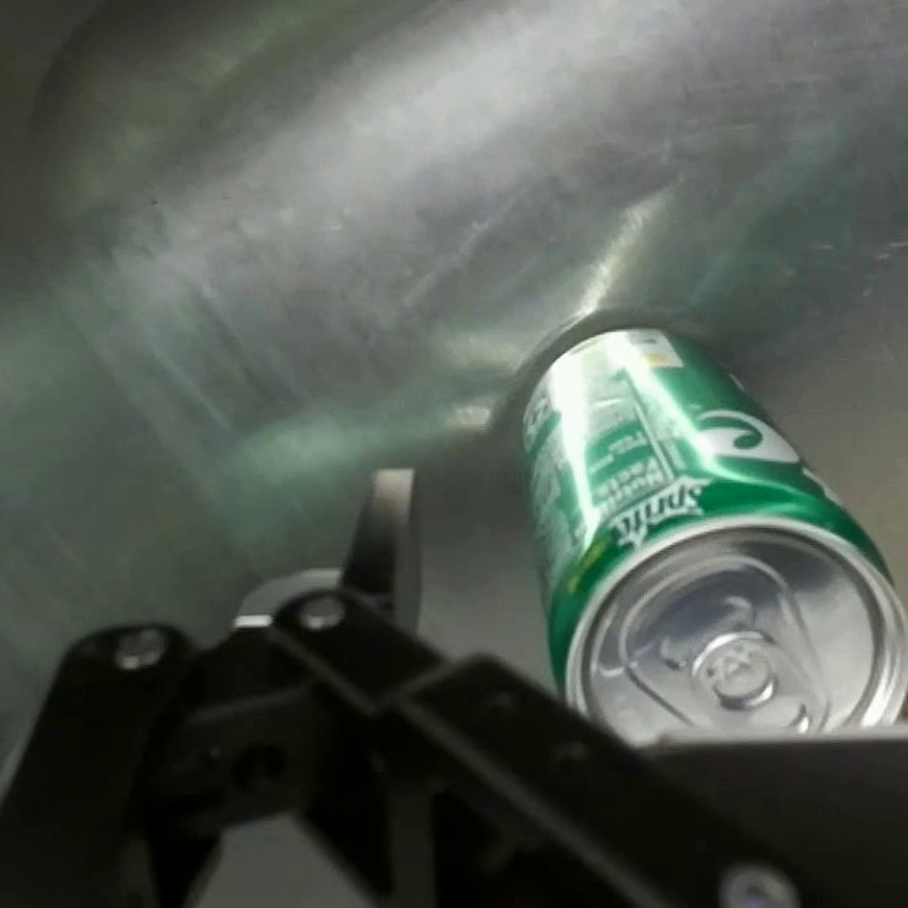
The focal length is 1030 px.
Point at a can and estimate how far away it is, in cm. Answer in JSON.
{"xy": [726, 613], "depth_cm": 16.1}
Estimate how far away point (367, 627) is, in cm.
11.0
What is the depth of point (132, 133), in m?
0.220
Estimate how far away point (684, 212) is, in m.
0.242
